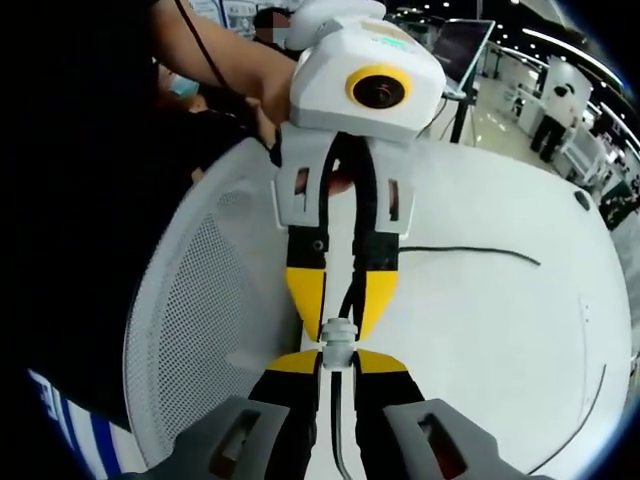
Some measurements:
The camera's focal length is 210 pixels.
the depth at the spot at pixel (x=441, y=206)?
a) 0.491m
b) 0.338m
b

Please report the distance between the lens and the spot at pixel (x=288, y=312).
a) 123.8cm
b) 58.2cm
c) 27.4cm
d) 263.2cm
c

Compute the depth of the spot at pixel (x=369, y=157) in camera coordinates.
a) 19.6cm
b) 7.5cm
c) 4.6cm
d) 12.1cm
d

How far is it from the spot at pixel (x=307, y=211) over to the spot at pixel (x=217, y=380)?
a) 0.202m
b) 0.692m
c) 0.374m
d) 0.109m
a

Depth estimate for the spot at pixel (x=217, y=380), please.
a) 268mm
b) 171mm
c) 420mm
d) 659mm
b

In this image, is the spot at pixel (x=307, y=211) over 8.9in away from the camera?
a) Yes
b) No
b

